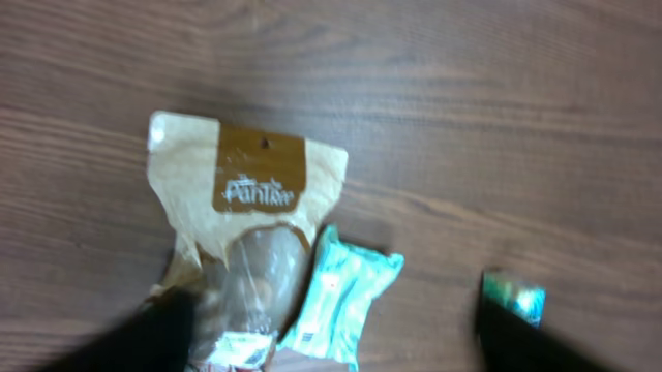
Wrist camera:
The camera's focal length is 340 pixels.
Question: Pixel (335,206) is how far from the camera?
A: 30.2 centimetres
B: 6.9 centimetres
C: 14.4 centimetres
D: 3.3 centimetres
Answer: A

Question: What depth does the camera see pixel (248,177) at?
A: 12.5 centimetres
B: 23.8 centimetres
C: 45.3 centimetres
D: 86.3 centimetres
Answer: B

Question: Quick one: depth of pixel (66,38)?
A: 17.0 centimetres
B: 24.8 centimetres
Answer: B

